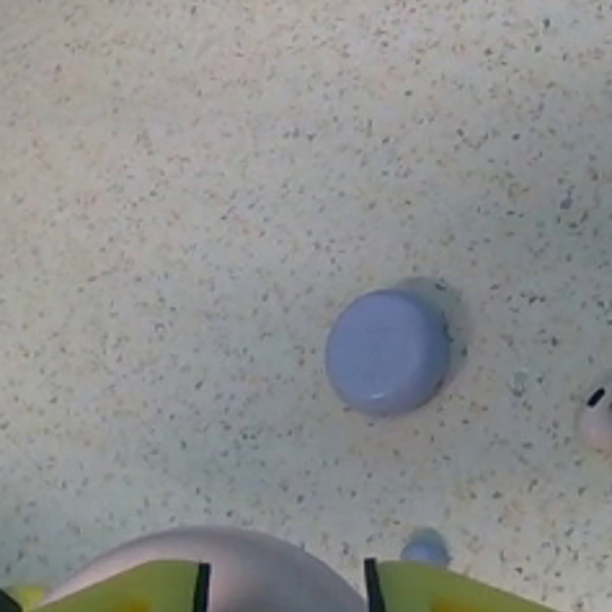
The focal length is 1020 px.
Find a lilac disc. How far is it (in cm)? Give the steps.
Pixel: (388, 352)
Edges: (388, 290), (388, 417)
Size in pixels = 417 - 290 = 127 px
Real size ≈ 4.8 cm
Distance from the camera = focal length * real size / size in pixels = 1020 * 4.8 / 127 = 38.6 cm
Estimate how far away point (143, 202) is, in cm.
52.2
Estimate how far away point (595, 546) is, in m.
0.33
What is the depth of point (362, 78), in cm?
46.8
